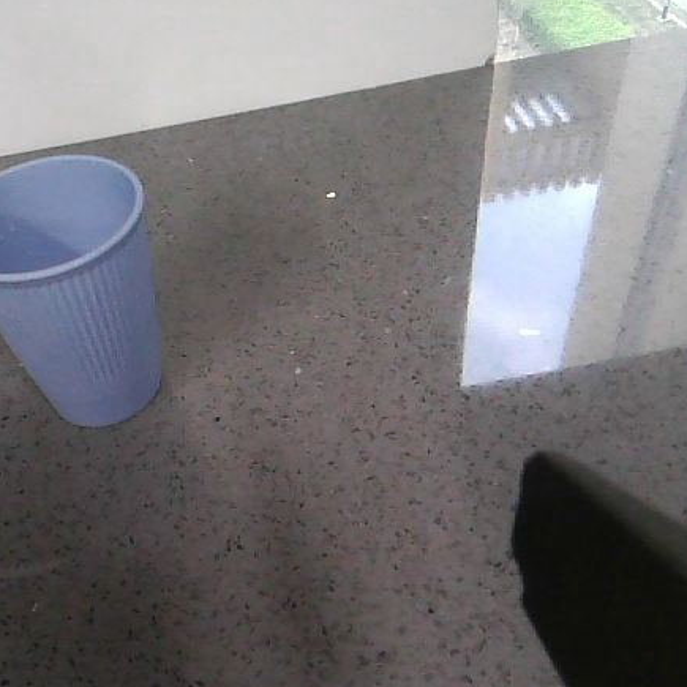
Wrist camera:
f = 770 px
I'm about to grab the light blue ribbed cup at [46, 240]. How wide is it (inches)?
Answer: That'd be about 2.8 in.
